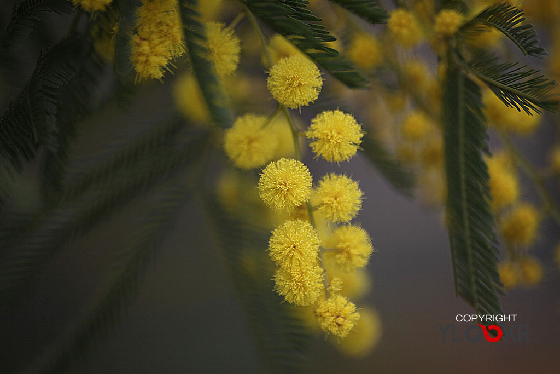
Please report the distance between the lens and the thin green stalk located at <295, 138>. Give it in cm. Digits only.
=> 8.2
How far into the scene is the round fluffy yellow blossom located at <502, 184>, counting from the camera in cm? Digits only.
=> 10.8
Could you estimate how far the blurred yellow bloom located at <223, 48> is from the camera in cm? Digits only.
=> 8.1
